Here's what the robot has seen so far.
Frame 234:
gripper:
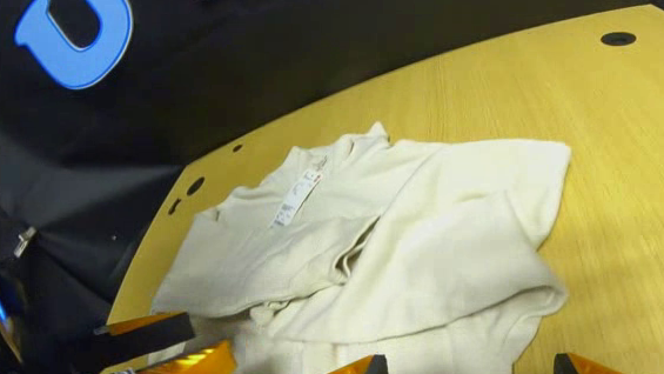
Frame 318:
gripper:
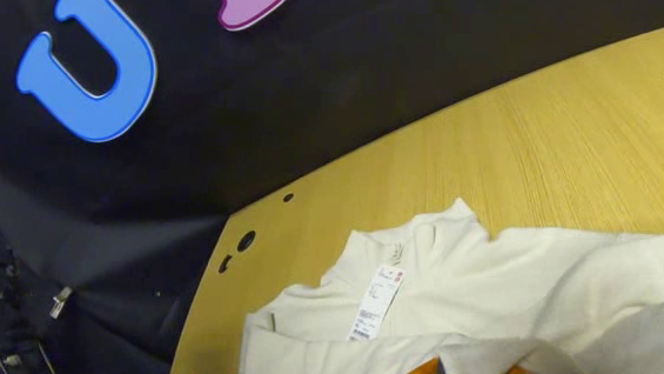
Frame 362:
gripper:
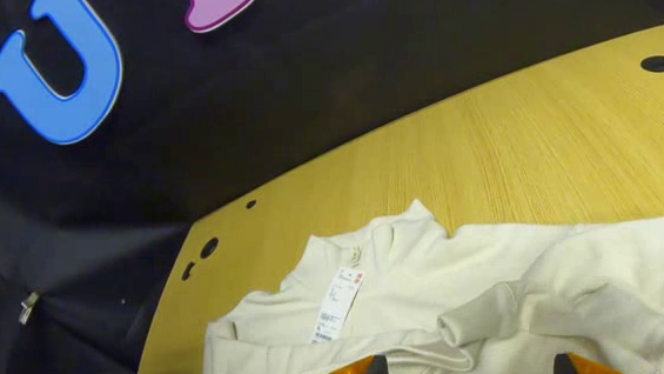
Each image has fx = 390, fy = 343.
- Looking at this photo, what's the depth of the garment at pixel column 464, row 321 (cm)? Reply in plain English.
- I'd say 22.8 cm.
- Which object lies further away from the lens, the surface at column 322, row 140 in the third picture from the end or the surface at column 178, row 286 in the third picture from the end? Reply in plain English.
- I'd go with the surface at column 322, row 140 in the third picture from the end.
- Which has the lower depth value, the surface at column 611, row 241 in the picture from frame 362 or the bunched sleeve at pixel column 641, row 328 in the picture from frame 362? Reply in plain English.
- The bunched sleeve at pixel column 641, row 328 in the picture from frame 362 is nearer.
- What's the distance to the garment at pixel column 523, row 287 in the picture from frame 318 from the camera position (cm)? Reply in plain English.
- 28.8 cm.
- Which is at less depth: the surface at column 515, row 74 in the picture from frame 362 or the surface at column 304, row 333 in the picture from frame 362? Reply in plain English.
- The surface at column 304, row 333 in the picture from frame 362 is nearer.
